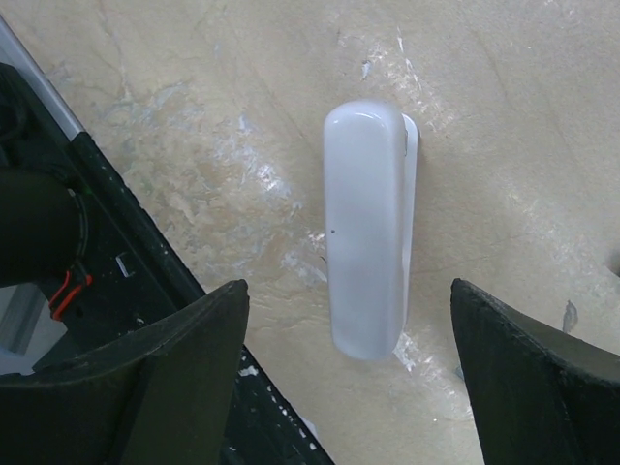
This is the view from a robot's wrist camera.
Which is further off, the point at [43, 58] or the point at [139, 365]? point at [43, 58]
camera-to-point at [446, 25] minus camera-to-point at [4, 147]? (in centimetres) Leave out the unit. -8.1
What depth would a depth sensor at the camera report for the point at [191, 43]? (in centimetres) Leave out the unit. 23.1
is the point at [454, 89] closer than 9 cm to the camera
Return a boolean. False
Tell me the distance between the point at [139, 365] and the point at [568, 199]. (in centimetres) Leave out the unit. 17.4
